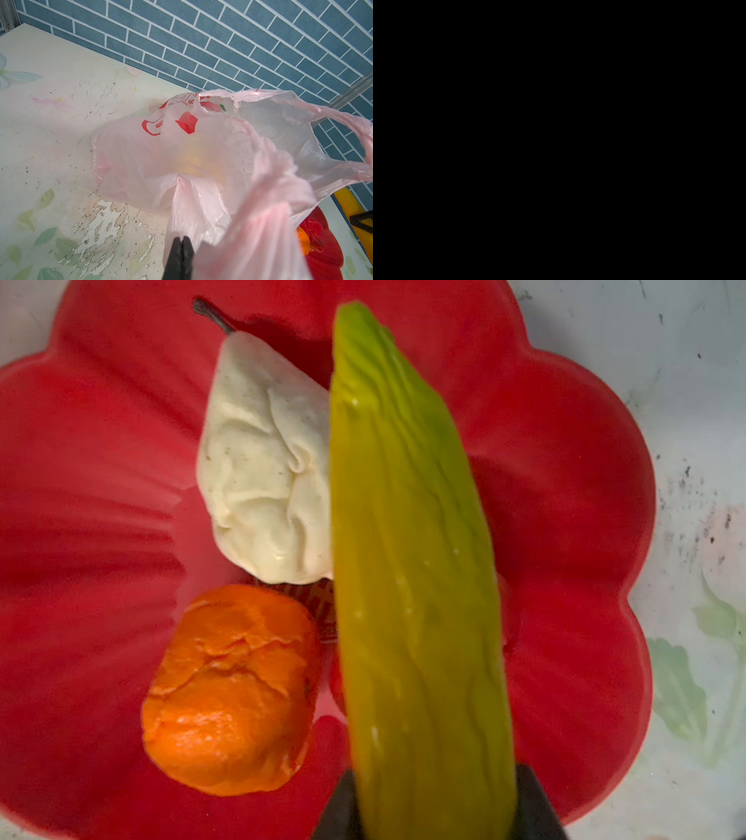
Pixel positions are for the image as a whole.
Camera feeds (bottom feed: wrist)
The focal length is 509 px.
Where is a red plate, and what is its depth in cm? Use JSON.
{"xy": [46, 498], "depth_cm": 19.2}
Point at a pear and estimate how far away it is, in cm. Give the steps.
Position in the image: (265, 476)
Edge pixels: (260, 340), (265, 582)
Size in the image = sqrt((265 - 260)**2 + (582 - 340)**2) = 242 px
Real size ~ 7.9 cm
Depth = focal length * real size / size in the image = 509 * 7.9 / 242 = 16.6 cm
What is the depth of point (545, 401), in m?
0.18
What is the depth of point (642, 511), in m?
0.18
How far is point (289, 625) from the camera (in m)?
0.17
